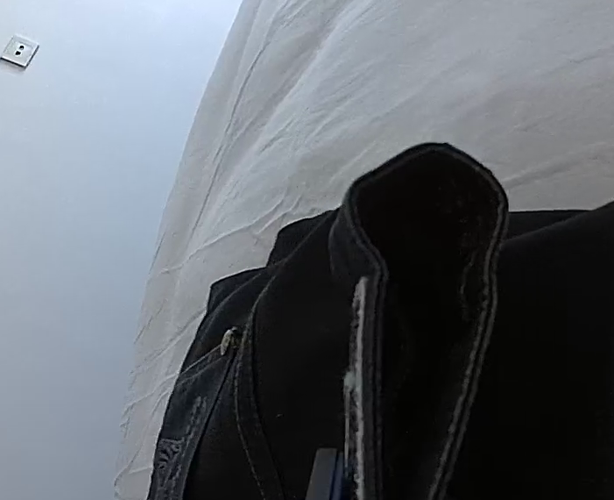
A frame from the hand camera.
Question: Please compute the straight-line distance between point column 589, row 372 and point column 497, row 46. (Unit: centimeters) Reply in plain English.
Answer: The distance from point column 589, row 372 to point column 497, row 46 is 14.8 centimeters.

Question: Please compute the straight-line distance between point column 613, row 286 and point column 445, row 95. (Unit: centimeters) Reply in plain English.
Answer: The distance from point column 613, row 286 to point column 445, row 95 is 12.9 centimeters.

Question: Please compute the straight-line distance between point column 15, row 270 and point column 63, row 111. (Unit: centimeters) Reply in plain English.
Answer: The distance from point column 15, row 270 to point column 63, row 111 is 45.0 centimeters.

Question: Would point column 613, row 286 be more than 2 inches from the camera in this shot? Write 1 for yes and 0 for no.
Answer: 1

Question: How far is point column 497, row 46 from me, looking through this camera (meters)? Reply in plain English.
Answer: Measured from the camera, point column 497, row 46 is 0.209 meters away.

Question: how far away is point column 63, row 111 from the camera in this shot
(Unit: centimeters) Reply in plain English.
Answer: From the viewpoint of this photo, point column 63, row 111 is 132.9 centimeters away.

